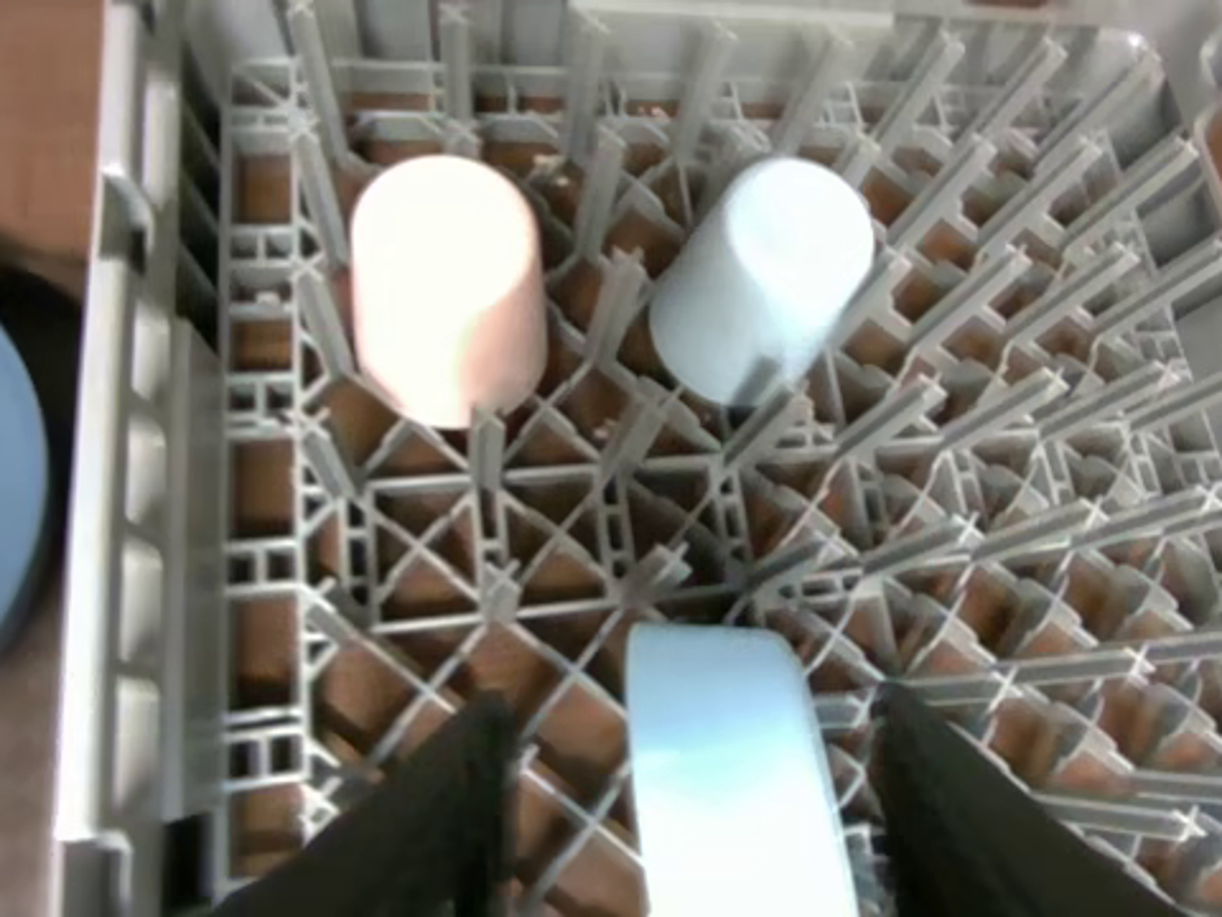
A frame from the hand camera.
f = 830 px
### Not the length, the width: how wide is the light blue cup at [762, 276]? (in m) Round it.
0.06 m

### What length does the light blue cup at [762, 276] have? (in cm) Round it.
10 cm

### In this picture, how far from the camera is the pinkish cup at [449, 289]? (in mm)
255 mm

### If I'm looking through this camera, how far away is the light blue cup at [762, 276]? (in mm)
297 mm

